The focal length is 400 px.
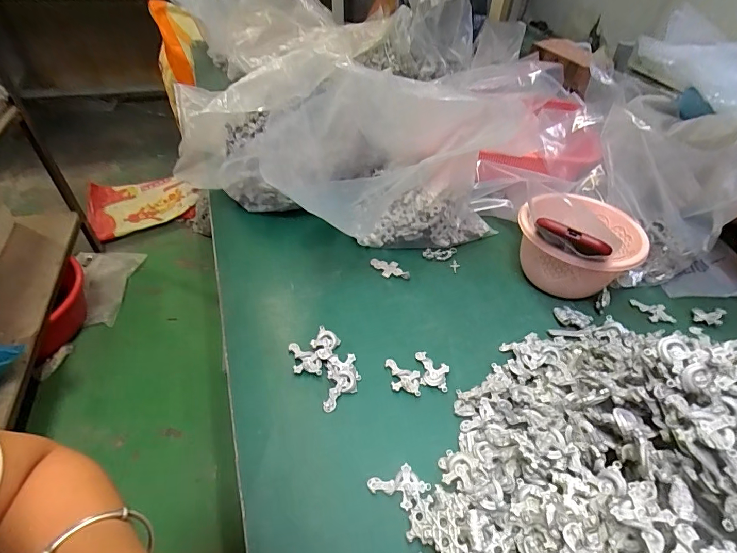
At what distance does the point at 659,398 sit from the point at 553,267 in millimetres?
220

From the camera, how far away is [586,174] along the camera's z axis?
0.63 meters

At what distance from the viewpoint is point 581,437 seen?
0.32 m

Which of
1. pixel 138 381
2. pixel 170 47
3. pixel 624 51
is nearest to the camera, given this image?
pixel 624 51

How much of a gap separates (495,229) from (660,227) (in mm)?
222

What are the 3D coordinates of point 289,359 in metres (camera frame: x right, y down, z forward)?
(-0.085, 0.090, 0.434)

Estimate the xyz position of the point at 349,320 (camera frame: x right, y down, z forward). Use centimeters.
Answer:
(-2.3, 5.3, 48.2)

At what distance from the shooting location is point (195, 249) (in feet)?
5.37

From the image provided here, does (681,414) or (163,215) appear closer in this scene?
(681,414)

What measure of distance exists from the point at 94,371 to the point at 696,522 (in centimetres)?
149.2

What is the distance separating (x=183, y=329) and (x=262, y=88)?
3.342 feet

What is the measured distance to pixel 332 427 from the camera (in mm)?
383

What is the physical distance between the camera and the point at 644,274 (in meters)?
0.56

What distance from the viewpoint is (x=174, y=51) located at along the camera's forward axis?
1.42 meters

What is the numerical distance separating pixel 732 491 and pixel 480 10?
1212mm

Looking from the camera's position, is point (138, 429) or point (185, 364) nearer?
point (138, 429)

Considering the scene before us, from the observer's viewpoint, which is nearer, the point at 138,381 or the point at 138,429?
the point at 138,429

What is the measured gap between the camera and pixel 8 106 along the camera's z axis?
1199 millimetres

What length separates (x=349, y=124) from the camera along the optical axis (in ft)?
1.77

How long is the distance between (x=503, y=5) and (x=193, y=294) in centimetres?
223.5

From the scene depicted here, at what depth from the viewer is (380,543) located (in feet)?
1.02

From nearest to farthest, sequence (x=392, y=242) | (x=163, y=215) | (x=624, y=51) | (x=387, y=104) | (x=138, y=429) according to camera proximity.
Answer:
1. (x=387, y=104)
2. (x=392, y=242)
3. (x=624, y=51)
4. (x=138, y=429)
5. (x=163, y=215)

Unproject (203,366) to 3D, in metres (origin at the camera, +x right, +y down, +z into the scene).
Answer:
(-0.523, 0.285, 1.268)
